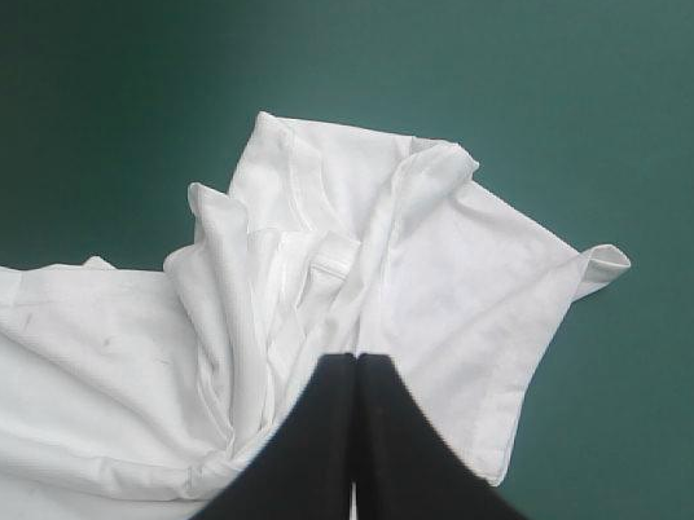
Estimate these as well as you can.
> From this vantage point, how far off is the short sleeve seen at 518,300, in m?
0.413 m
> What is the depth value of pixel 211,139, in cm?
44.7 cm
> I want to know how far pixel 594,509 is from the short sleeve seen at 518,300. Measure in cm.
12.7 cm
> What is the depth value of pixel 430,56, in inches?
19.1 in
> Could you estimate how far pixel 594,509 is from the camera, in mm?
381 mm
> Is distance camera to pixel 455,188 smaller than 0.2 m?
no
